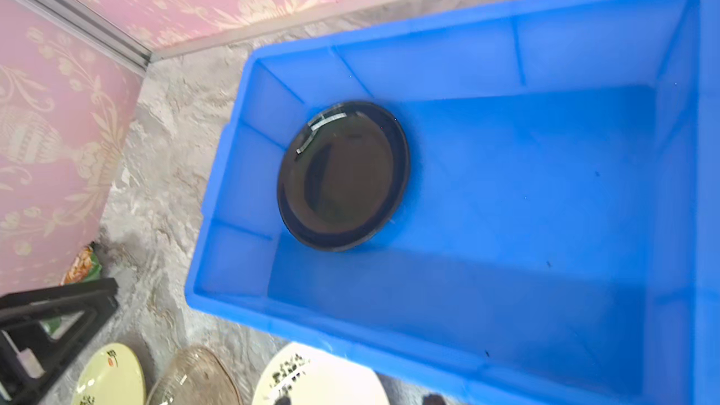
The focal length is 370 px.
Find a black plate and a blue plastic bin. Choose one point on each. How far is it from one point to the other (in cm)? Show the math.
Black plate: at (343, 168), depth ~ 38.7 cm
Blue plastic bin: at (543, 279), depth ~ 28.4 cm
Gap across the image ~ 17.7 cm
Depth gap = 38.7 - 28.4 = 10.3 cm
Distance = sqrt(gap across the image**2 + depth gap**2) = sqrt(17.7**2 + 10.3**2) = 20.5 cm
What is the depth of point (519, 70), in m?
0.302
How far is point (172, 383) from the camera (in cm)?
44.5
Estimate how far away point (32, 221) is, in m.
0.603
